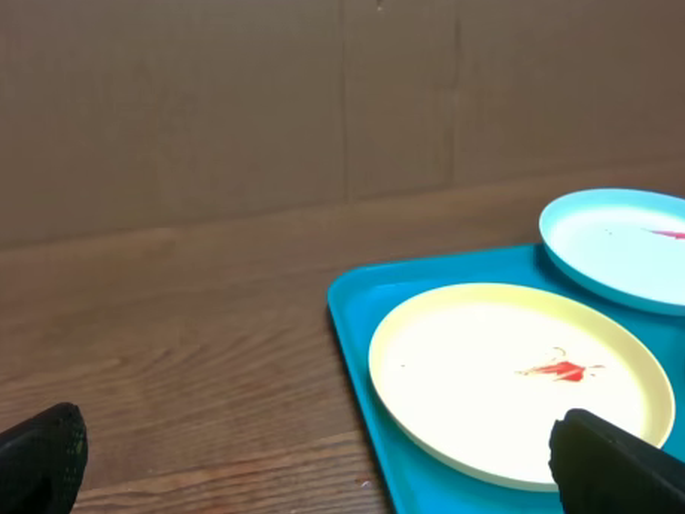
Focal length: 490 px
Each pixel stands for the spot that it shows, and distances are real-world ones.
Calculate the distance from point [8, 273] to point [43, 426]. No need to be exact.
0.52 m.
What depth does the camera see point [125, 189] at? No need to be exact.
0.57 m.
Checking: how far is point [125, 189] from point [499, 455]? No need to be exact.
0.49 m.
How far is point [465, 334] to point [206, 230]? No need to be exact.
0.34 m.
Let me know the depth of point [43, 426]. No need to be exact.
0.08 m.
